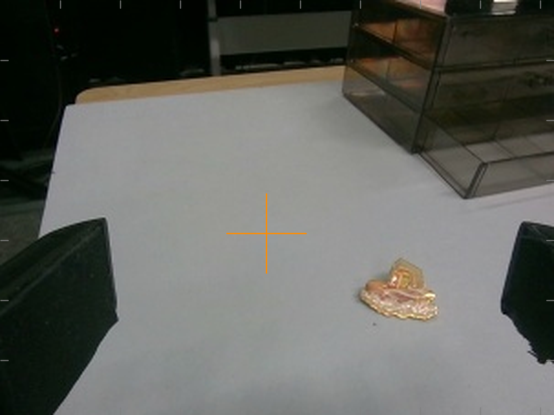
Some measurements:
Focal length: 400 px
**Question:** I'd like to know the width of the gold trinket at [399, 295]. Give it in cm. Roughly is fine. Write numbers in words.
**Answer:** Four centimetres

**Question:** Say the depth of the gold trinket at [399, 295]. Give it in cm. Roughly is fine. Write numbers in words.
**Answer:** Twenty-one centimetres

